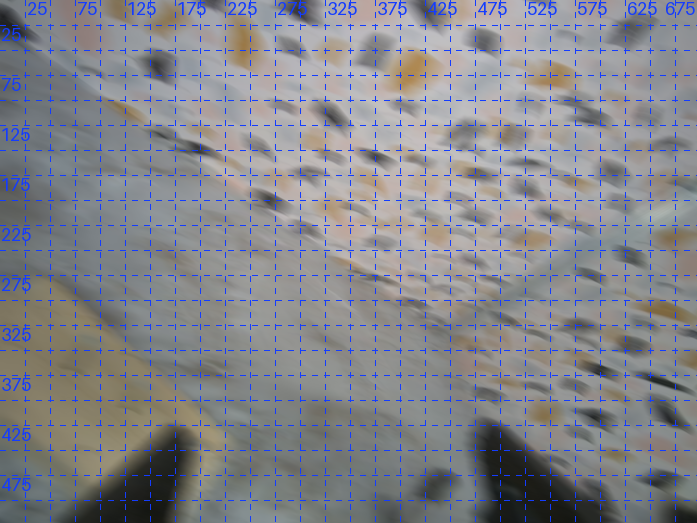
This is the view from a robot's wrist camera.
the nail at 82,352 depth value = 21.3 cm
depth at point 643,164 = 65.0 cm
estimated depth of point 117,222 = 32.9 cm
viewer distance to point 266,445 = 32.1 cm
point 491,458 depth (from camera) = 8.6 cm
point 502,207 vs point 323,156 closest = point 323,156
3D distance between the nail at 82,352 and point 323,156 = 44.5 cm
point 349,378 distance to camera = 48.6 cm
